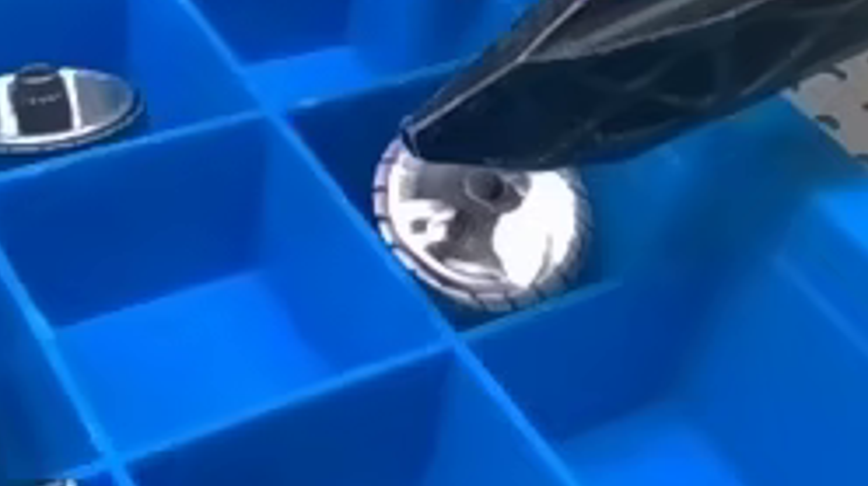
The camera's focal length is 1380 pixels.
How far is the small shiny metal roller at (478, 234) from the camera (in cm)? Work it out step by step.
Physical size ≈ 3.6 cm
Opposite edges: (375, 217), (583, 252)
Apparent size = sqrt((583 - 375)^2 + (252 - 217)^2) = 211 px
Depth = focal length * physical size / apparent size = 1380 * 3.6 / 211 = 23.5 cm
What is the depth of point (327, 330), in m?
0.236
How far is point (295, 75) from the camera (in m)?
0.291
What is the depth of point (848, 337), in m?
0.209
